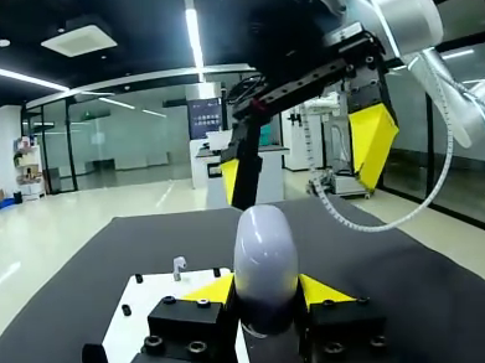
Find which of the pale grey-lilac earbud case and the black worktop lies farther from the camera.
the black worktop
I'm wondering how far the black worktop at pixel column 433, row 304 is from the pale grey-lilac earbud case at pixel column 263, row 247.
27.6 centimeters
The pale grey-lilac earbud case — how wide is it in reality?
2.5 centimeters
